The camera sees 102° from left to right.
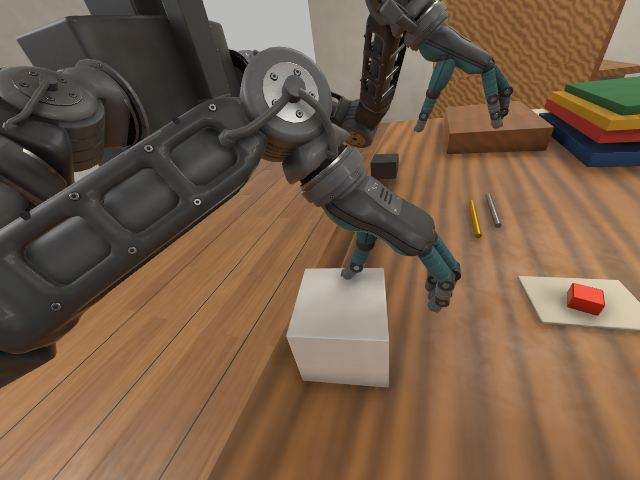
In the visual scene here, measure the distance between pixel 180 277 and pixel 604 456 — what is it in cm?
209.1

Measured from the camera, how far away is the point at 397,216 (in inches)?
9.17

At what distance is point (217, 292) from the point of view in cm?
170.1

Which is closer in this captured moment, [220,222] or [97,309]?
[97,309]

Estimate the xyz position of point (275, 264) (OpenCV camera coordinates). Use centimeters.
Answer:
(-31.8, 17.5, 184.9)

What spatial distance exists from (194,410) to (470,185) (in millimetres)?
1360

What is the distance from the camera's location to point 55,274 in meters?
0.158

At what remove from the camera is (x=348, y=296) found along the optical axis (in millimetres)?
316

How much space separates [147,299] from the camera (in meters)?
1.748

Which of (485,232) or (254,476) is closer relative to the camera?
(254,476)

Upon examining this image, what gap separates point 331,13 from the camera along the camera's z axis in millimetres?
4045

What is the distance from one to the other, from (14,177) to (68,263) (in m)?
0.198

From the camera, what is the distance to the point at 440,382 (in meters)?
0.315

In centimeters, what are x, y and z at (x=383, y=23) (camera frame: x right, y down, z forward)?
(9.9, -33.6, 40.2)

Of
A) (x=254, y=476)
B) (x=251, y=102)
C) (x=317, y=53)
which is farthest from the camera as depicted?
(x=317, y=53)

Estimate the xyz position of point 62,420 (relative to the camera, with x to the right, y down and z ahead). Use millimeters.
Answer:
(-1160, 813, 1167)

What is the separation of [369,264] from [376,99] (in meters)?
0.358

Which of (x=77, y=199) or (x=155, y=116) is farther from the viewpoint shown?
(x=155, y=116)

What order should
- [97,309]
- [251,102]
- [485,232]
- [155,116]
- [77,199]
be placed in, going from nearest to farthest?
[77,199] → [251,102] → [155,116] → [485,232] → [97,309]

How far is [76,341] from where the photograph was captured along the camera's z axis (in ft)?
5.045

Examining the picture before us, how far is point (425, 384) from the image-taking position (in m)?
0.315

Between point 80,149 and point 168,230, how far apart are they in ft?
0.982

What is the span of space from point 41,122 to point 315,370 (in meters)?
0.426
